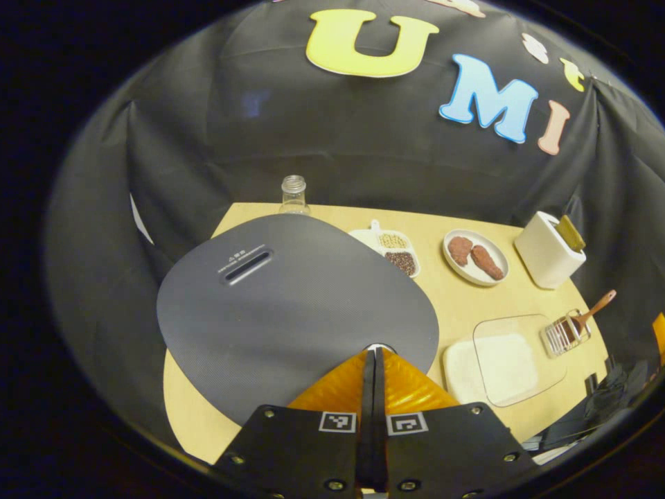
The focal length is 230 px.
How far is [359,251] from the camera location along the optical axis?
0.748ft

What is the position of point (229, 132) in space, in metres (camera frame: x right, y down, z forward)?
(-0.314, -0.376, 0.503)

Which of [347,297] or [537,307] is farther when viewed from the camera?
[537,307]

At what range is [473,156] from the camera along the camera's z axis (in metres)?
0.568

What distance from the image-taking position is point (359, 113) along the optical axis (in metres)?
0.492

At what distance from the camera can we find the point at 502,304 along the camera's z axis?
418mm

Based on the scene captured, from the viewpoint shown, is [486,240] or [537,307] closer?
[537,307]

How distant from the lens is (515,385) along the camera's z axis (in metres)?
0.239

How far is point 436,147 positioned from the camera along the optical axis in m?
0.559

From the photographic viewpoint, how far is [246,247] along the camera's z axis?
22.9 centimetres

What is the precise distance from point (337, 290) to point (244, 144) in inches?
22.87

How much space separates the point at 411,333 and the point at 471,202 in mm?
770

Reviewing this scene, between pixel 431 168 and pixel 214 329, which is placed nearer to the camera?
pixel 214 329

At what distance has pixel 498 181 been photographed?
63.0 centimetres

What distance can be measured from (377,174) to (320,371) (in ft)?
2.065

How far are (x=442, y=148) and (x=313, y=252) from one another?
0.604 m

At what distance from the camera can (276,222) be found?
0.845ft

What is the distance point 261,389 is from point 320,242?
17.0cm

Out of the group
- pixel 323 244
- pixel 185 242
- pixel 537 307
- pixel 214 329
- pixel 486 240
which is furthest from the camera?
pixel 185 242

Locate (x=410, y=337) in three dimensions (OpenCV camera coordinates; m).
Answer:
(0.061, 0.081, 0.159)

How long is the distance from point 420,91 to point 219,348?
0.726 m

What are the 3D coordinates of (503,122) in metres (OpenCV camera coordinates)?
(0.537, -0.504, 0.454)

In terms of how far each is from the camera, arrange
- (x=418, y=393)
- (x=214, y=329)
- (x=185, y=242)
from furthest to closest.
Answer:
(x=185, y=242), (x=214, y=329), (x=418, y=393)
